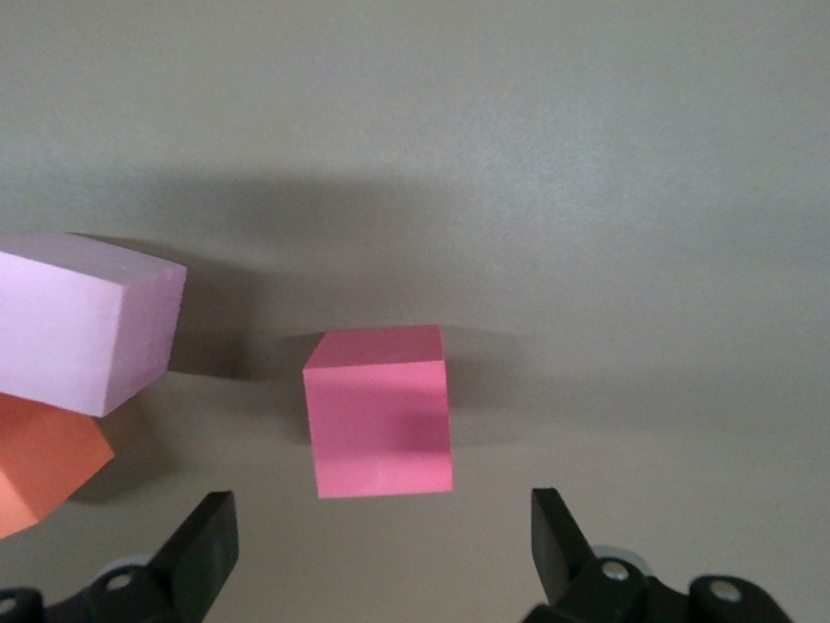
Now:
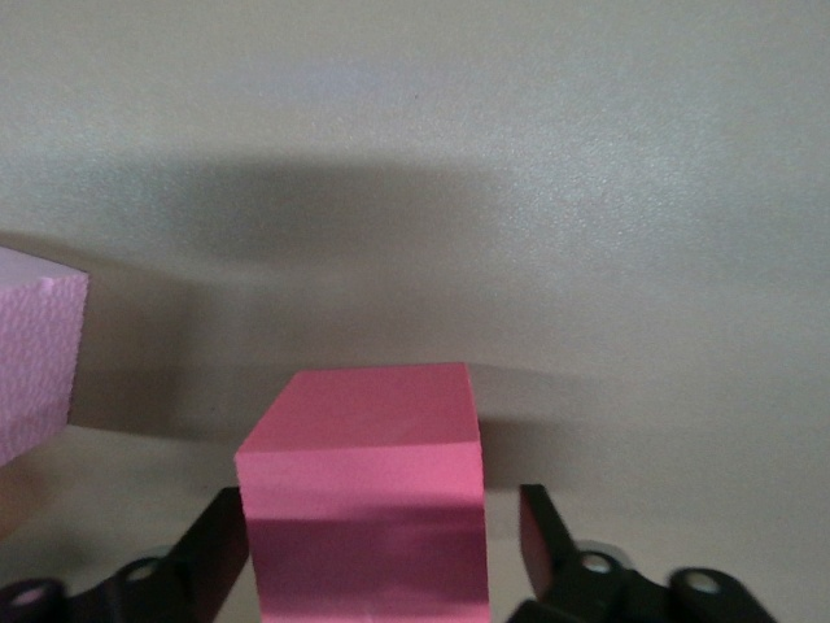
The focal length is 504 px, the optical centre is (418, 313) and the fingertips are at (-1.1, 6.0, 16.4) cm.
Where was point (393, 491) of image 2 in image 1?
[396, 387]
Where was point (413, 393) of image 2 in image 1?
[404, 340]
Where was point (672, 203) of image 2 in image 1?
[570, 219]
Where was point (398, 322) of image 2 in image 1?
[394, 298]
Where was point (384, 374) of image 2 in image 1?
[385, 331]
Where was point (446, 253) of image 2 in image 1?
[425, 252]
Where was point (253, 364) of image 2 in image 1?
[296, 327]
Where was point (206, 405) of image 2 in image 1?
[264, 356]
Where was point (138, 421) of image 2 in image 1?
[216, 367]
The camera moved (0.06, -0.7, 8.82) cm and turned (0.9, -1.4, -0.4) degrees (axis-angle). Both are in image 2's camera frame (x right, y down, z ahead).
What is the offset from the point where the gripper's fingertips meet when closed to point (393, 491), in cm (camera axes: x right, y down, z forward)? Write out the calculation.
In image 1: (396, 387)
Lens distortion: small
With the camera's turn undone = (396, 387) rotated by (-0.9, 1.4, 0.4) degrees = (408, 395)
Disparity in y = 395 - 491 = -96 px
Pixels from centre = 395 - 313 = 82 px
Depth = (focal length * move down - pixels from centre * move ahead) / disparity = (504 * (-0.7) - 82 * 8.82) / (-96) = (-352.8 - 723.24) / (-96) = -1076.04 / (-96) = 11.2 cm
Right of the camera = (x - centre x) * depth / focal length = (393 - 418) * 11.2 / 504 = -0.6 cm
Down from the camera = (y - centre y) * depth / focal length = (491 - 313) * 11.2 / 504 = 4.0 cm
Offset = (right, down, depth) - fingertips = (-0.6, 4.0, 11.2) - (-1.1, 6.0, 16.4) = (0.5, -2.0, -5.2) cm
Is that point where the fingertips would close? no
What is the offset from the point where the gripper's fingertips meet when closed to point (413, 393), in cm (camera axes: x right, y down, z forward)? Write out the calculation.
In image 1: (404, 340)
Lens distortion: small
With the camera's turn undone = (404, 340) rotated by (-0.9, 1.4, 0.4) degrees = (416, 348)
Disparity in y = 348 - 393 = -45 px
Pixels from centre = 348 - 313 = 35 px
Depth = (focal length * move down - pixels from centre * move ahead) / disparity = (504 * (-0.7) - 35 * 8.82) / (-45) = (-352.8 - 308.7) / (-45) = -661.5 / (-45) = 14.7 cm
Right of the camera = (x - centre x) * depth / focal length = (413 - 418) * 14.7 / 504 = -0.1 cm
Down from the camera = (y - centre y) * depth / focal length = (393 - 313) * 14.7 / 504 = 2.3 cm
Offset = (right, down, depth) - fingertips = (-0.1, 2.3, 14.7) - (-1.1, 6.0, 16.4) = (1.0, -3.7, -1.7) cm
Is that point where the fingertips would close? no
